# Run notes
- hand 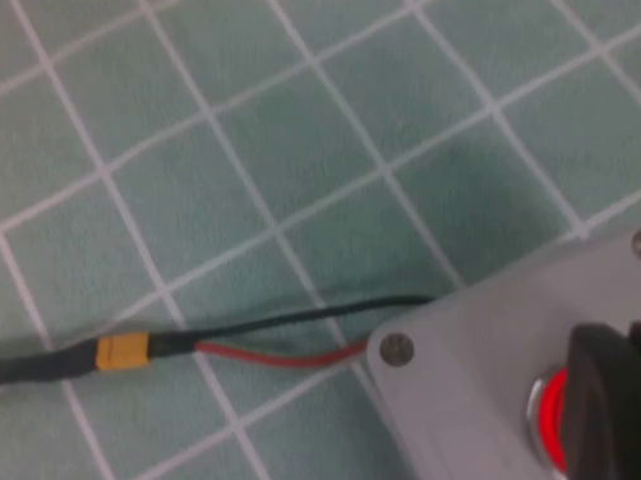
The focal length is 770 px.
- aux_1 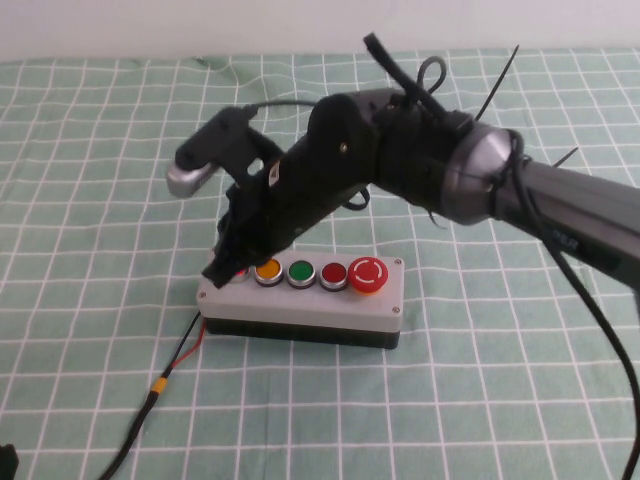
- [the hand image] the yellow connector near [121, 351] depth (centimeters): 23.0
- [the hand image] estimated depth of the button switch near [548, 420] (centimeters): 15.2
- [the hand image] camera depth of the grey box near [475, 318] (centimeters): 16.0
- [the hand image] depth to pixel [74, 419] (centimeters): 23.3
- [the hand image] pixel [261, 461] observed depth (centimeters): 22.4
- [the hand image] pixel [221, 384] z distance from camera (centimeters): 23.1
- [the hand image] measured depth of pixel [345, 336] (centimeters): 22.9
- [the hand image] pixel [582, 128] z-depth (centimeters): 24.1
